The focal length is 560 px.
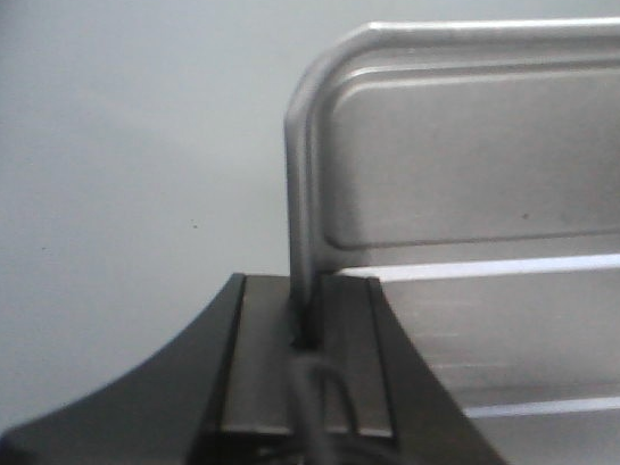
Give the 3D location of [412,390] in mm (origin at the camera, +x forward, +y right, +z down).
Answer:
(83, 15, 23)

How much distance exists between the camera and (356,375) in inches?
3.36

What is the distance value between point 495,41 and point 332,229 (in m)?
0.05

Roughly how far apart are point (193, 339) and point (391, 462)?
0.04 metres

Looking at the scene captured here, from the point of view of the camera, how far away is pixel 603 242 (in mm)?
142

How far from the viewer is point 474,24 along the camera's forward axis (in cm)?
11.4

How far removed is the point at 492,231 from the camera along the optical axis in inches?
5.43

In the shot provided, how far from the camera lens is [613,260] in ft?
0.47

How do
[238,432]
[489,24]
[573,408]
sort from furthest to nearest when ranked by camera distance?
[573,408], [489,24], [238,432]

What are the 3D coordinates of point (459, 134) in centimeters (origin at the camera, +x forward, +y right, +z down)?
(12.4, 3.3, -2.2)

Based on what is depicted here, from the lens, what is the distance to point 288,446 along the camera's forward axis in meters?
0.08

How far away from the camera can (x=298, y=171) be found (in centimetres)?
11.5

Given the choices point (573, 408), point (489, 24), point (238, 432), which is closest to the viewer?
point (238, 432)

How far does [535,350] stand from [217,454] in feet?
0.35

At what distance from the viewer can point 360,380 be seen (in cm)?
8.4

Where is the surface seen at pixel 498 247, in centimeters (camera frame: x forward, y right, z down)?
(14.0, 4.7, 0.4)

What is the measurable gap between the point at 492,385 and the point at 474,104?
0.08m

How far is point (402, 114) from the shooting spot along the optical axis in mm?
119

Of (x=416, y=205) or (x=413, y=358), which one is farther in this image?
(x=416, y=205)

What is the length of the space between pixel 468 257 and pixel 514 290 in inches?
0.64

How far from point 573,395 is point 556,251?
2.01 inches

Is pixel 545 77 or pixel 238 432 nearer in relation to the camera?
pixel 238 432
